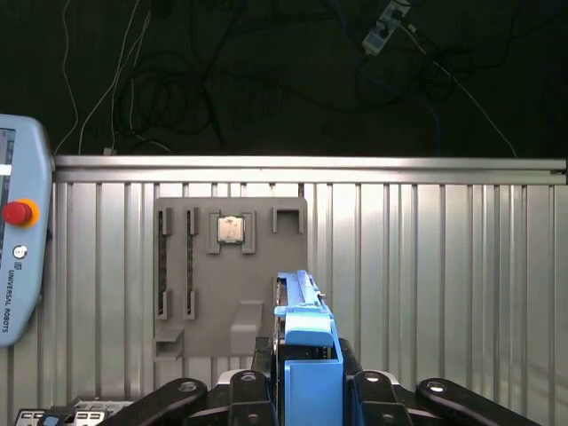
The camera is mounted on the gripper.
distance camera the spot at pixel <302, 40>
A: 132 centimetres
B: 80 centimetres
A: 132 centimetres
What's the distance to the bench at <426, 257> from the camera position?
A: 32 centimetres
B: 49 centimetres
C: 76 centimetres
B: 49 centimetres
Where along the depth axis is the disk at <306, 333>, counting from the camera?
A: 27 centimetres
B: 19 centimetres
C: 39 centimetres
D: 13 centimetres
D: 13 centimetres
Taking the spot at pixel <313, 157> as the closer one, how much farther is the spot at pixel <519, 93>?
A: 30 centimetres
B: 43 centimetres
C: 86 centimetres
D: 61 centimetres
C: 86 centimetres
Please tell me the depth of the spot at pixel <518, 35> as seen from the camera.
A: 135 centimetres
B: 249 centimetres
A: 135 centimetres
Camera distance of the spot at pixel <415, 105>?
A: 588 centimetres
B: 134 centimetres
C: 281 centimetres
B: 134 centimetres
